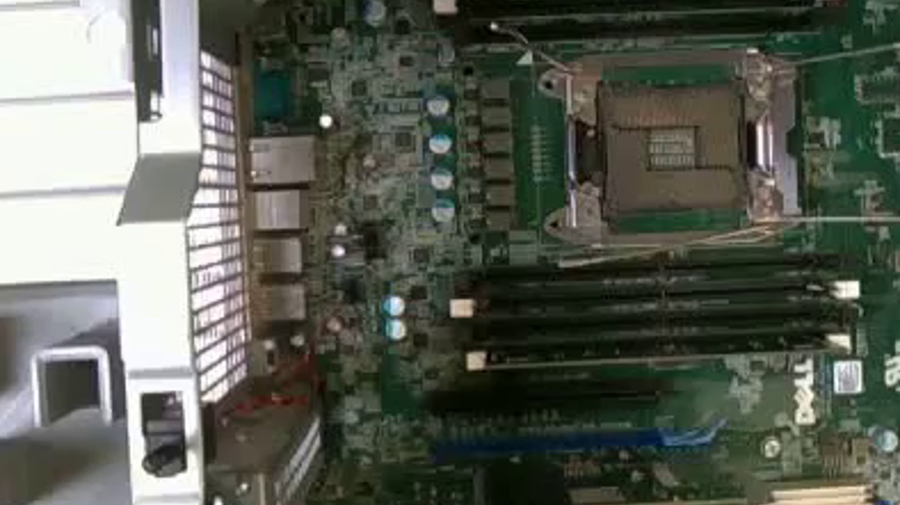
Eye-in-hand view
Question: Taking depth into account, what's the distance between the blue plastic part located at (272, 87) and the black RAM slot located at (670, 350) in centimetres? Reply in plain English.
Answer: roughly 18.6 centimeters

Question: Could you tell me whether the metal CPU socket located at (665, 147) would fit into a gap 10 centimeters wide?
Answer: Yes.

